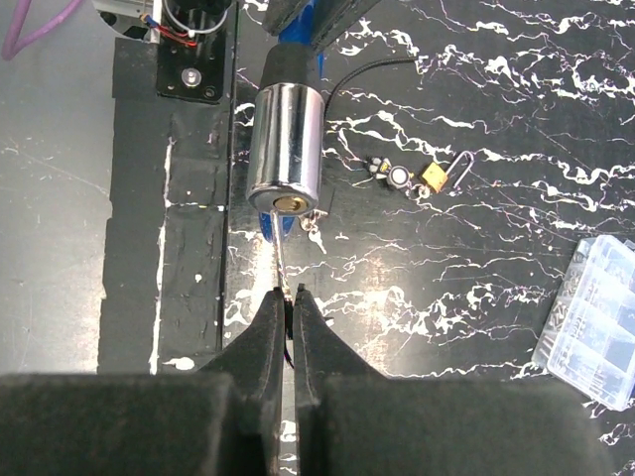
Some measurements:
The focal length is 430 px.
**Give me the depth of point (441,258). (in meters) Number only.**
0.548

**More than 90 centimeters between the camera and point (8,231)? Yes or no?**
no

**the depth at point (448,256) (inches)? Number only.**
21.8

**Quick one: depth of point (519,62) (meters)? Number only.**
0.607

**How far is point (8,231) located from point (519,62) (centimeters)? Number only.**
65.5

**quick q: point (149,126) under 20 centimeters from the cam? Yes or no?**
no

